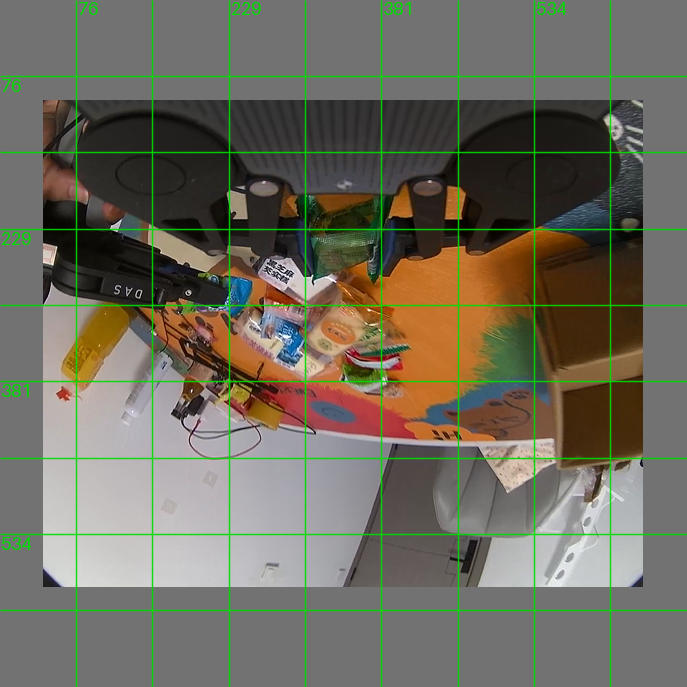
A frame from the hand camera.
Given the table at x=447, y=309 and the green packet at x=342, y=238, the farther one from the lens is the table.
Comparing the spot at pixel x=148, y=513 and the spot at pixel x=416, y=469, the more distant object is the spot at pixel x=416, y=469.
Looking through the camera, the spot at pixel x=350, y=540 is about 151.1 centimetres away.
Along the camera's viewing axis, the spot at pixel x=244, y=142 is 4.3 centimetres out.
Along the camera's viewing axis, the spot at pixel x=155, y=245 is 30.9 centimetres out.
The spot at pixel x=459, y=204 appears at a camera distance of 16.7 centimetres.
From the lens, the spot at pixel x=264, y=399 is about 58.7 centimetres away.
